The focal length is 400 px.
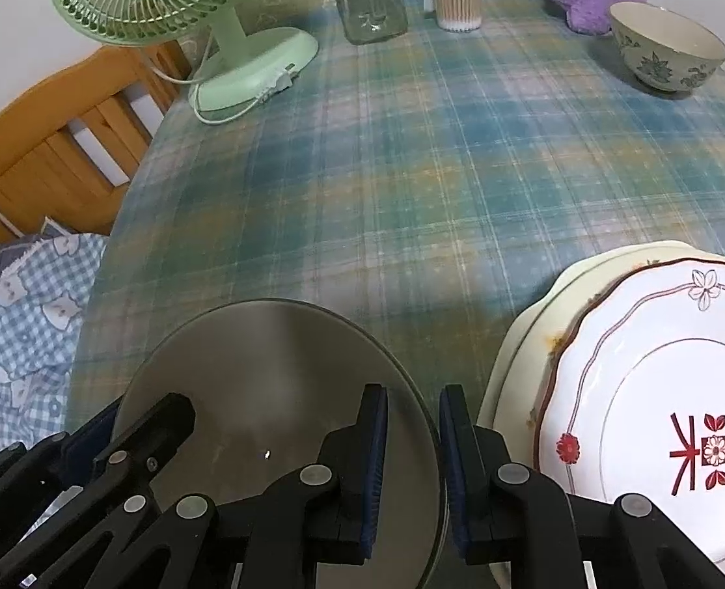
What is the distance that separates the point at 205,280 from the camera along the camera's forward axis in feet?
0.909

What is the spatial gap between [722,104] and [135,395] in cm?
52.7

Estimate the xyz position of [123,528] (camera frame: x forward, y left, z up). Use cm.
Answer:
(6.8, 5.6, -5.2)

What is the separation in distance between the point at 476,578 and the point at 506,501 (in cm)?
12.6

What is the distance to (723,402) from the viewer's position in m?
0.130

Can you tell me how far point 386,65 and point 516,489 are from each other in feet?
1.336

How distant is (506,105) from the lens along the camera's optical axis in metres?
0.297

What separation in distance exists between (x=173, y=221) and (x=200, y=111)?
176 mm

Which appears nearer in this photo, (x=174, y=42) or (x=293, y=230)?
(x=293, y=230)

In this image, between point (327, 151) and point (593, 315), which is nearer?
point (593, 315)

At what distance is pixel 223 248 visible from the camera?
288 millimetres

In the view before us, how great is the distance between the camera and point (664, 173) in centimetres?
23.0

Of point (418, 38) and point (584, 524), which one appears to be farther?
point (418, 38)

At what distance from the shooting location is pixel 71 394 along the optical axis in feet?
0.857

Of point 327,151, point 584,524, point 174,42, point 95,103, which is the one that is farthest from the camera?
point 95,103

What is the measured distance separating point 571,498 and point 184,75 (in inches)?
26.39

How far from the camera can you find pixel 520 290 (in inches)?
8.51

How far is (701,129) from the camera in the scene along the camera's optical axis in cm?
24.3

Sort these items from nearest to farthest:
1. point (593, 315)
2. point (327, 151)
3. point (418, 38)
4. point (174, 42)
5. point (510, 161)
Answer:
point (593, 315) → point (510, 161) → point (327, 151) → point (418, 38) → point (174, 42)

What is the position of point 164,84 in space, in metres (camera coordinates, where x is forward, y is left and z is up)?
(0.514, 0.321, 0.324)

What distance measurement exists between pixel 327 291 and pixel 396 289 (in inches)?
1.67

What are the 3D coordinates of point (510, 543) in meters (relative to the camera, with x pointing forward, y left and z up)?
(0.061, -0.027, -0.047)

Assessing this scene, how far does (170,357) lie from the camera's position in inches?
5.56
